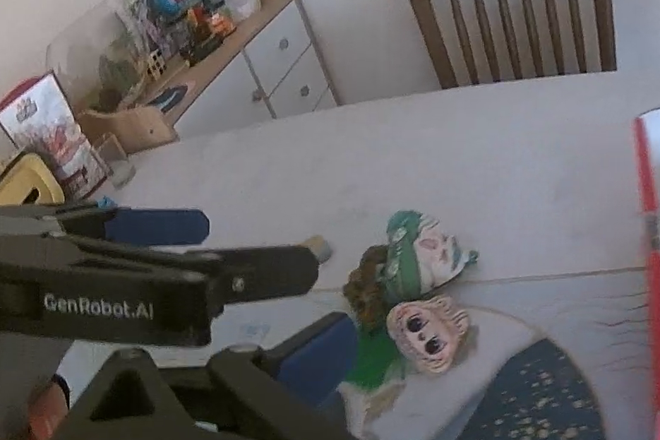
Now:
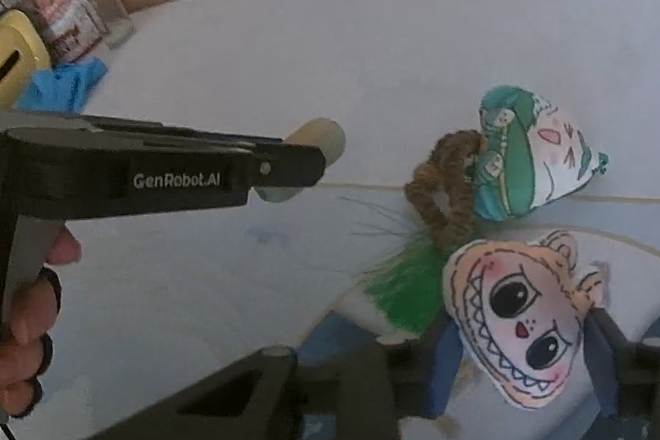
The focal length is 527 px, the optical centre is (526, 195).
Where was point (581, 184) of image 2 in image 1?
[455, 274]
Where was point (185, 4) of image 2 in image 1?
[174, 147]
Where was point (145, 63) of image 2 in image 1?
[149, 201]
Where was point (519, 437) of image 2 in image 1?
out of view
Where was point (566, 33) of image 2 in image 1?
[461, 159]
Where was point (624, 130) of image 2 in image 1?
[496, 230]
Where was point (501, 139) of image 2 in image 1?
[397, 249]
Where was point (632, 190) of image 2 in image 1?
[497, 274]
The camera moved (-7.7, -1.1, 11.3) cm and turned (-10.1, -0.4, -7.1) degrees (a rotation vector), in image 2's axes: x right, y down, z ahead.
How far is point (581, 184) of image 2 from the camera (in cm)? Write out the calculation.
Match in image 1: (455, 274)
Lens distortion: small
With the camera's turn undone = (455, 274) rotated by (10.1, 0.4, 7.1) degrees = (456, 172)
Disparity in x = 456 - 581 = -125 px
Pixels from centre = 456 - 526 = -70 px
Depth = (focal length * move right - pixels from centre * move ahead) / disparity = (527 * (-7.7) - (-70) * 11.3) / (-125) = (-4057.9 - (-791)) / (-125) = -3266.9 / (-125) = 26.1 cm
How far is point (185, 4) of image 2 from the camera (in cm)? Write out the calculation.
Match in image 1: (174, 147)
Lens distortion: too large to triangulate
Estimated depth ~ 52.8 cm
